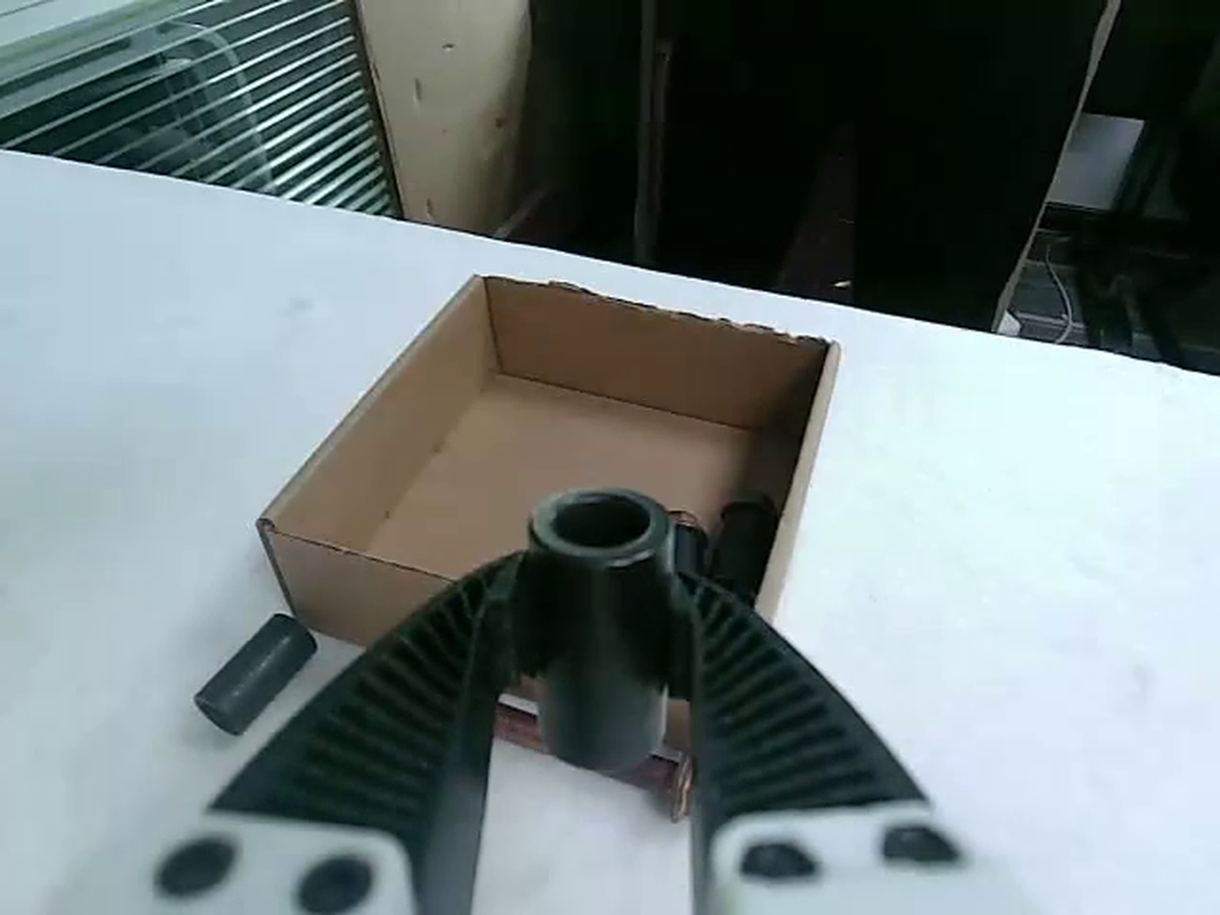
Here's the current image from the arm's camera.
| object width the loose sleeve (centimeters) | 1.8 |
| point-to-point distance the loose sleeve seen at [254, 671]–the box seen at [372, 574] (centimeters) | 4.6 |
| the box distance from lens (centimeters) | 25.8 |
